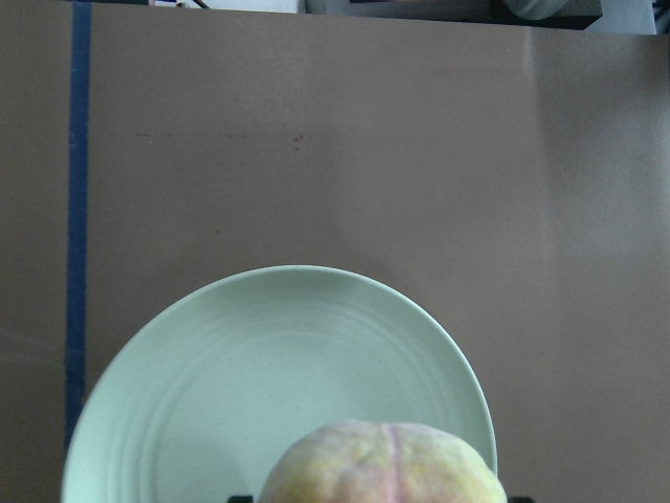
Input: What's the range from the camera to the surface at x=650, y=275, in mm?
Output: 338 mm
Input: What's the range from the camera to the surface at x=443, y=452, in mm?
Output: 167 mm
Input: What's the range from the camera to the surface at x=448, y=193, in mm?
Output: 314 mm
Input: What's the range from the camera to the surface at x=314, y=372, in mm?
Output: 283 mm
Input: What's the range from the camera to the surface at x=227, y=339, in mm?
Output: 271 mm
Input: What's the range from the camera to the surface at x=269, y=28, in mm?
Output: 300 mm
